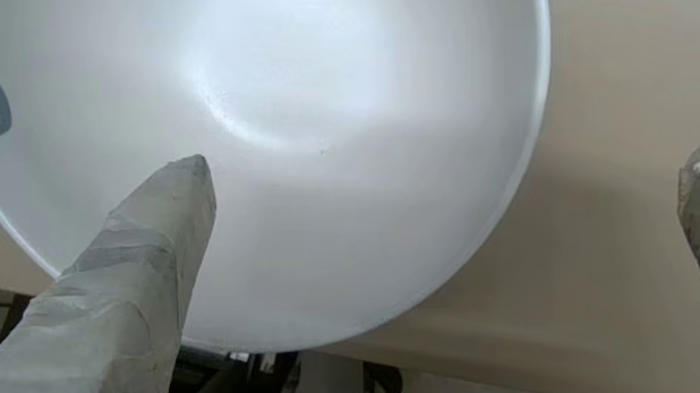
Query: depth from camera for point (541, 178)
Report lengths in millimetres. Leave out the unit.
Result: 196
Query: How far is point (651, 33) from me, looking through this camera in millimetres? Leave out the unit.
Result: 183
Query: what is distance of point (511, 241) to the camera
Report lengths in millimetres. Leave out the unit.
Result: 200
Query: What's the range from the camera to point (66, 188) in millimetres? Leave out the unit.
Result: 161
Query: So how far away from us is point (351, 28) in this picture in millimetres? Leave out the unit.
Result: 177
Query: What's the depth to point (416, 189) in millimetres? Leave out the unit.
Result: 163
